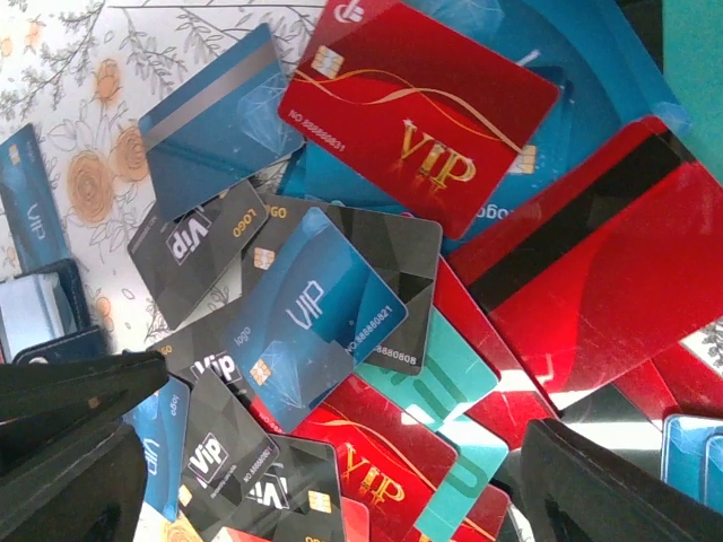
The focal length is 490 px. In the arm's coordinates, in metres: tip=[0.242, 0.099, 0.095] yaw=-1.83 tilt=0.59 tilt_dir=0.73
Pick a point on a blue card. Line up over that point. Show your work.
Blue card: at (320, 313)
Where the gripper would land: (454, 348)
Offset right in the picture ~ -0.052 m
Offset up in the picture ~ 0.007 m
Picture right, in the arm's axes = (cos(yaw), sin(yaw)) = (cos(-1.83), sin(-1.83)) = (-0.256, -0.967)
Picture up, in the arm's axes = (-sin(yaw), cos(yaw)) = (0.967, -0.256)
Move = offset right * picture right + offset up * picture up = -0.052 * (-0.256, -0.967) + 0.007 * (0.967, -0.256) = (0.020, 0.048) m
Goal = tip + move = (0.242, 0.099) + (0.020, 0.048) = (0.262, 0.147) m
Length of the move = sqrt(0.020**2 + 0.048**2) = 0.052 m
Lined up already (within 0.02 m)? 0.052 >= 0.02, so no
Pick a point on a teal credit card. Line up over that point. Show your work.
Teal credit card: at (436, 394)
Where the gripper would land: (454, 348)
Offset right in the picture ~ -0.006 m
Offset up in the picture ~ -0.017 m
Picture right, in the arm's axes = (cos(yaw), sin(yaw)) = (cos(-1.83), sin(-1.83)) = (-0.256, -0.967)
Picture up, in the arm's axes = (-sin(yaw), cos(yaw)) = (0.967, -0.256)
Move = offset right * picture right + offset up * picture up = -0.006 * (-0.256, -0.967) + (-0.017) * (0.967, -0.256) = (-0.015, 0.010) m
Goal = tip + move = (0.242, 0.099) + (-0.015, 0.010) = (0.227, 0.109) m
Length of the move = sqrt((-0.015)**2 + 0.010**2) = 0.018 m
Lined up already (within 0.02 m)? 0.018 < 0.02, so yes
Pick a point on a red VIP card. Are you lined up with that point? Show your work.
Red VIP card: at (429, 127)
Where the gripper would land: (454, 348)
Offset right in the picture ~ -0.009 m
Offset up in the picture ~ 0.073 m
Picture right, in the arm's axes = (cos(yaw), sin(yaw)) = (cos(-1.83), sin(-1.83)) = (-0.256, -0.967)
Picture up, in the arm's axes = (-sin(yaw), cos(yaw)) = (0.967, -0.256)
Move = offset right * picture right + offset up * picture up = -0.009 * (-0.256, -0.967) + 0.073 * (0.967, -0.256) = (0.073, -0.010) m
Goal = tip + move = (0.242, 0.099) + (0.073, -0.010) = (0.315, 0.089) m
Length of the move = sqrt(0.073**2 + (-0.010)**2) = 0.074 m
Lined up (within 0.02 m)? 0.074 >= 0.02, so no
